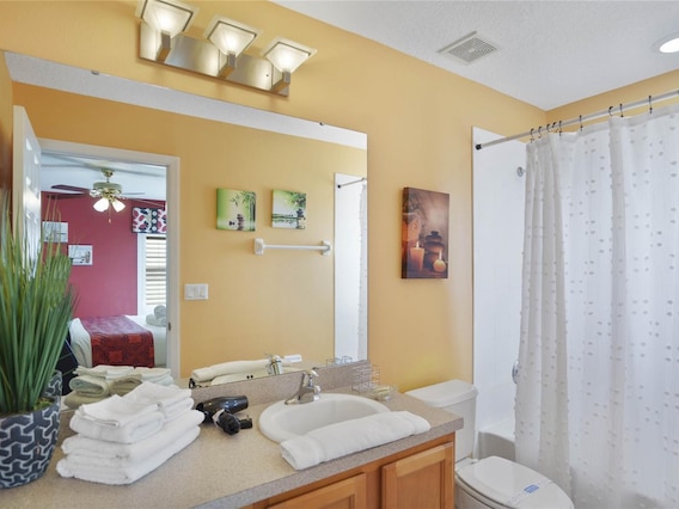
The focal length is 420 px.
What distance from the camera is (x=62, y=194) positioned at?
1.32 meters

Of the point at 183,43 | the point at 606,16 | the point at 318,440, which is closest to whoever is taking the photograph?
the point at 318,440

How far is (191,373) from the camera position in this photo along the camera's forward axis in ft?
5.12

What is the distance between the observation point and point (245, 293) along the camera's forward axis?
170 cm

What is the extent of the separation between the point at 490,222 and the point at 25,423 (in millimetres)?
2402

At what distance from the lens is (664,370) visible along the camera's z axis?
5.66 ft

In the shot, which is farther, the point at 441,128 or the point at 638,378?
the point at 441,128

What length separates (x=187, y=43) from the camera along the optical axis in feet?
5.07

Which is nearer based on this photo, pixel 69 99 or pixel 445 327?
pixel 69 99

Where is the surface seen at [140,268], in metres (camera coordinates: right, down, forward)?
(-0.69, 0.05, 1.47)

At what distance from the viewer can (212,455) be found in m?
1.20

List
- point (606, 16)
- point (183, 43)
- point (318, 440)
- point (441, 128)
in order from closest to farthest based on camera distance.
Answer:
point (318, 440) → point (183, 43) → point (606, 16) → point (441, 128)

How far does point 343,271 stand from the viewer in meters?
1.94

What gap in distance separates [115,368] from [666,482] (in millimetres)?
2209

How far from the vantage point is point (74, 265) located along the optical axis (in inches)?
52.4

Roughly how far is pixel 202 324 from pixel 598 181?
1.88 m

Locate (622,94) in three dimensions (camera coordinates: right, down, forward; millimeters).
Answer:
(1748, -986, 2553)

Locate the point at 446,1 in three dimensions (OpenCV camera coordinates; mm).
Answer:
(448, -1056, 1740)

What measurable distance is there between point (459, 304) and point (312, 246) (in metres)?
1.05

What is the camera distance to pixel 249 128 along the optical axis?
5.60 feet

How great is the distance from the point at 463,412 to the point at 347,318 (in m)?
0.83

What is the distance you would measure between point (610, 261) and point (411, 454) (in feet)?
4.28
